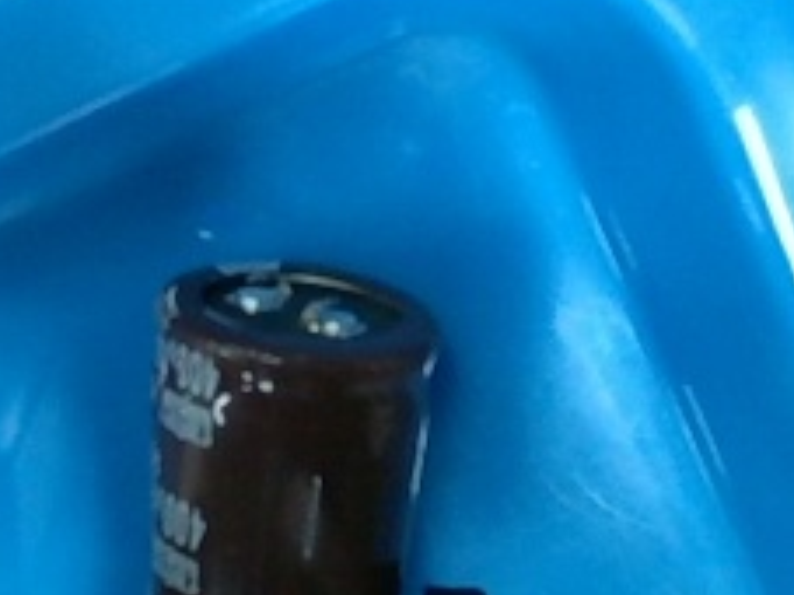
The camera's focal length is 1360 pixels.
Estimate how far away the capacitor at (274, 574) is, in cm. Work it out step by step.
Actual span ≈ 2.7 cm
Edge pixels: (150, 566), (405, 584)
Span in pixels = sqrt((405 - 150)^2 + (584 - 566)^2) = 256 px
Depth = focal length * actual span / span in pixels = 1360 * 2.7 / 256 = 14.3 cm
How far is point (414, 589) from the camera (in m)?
0.167
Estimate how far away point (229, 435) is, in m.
0.130
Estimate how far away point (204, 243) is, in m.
0.156
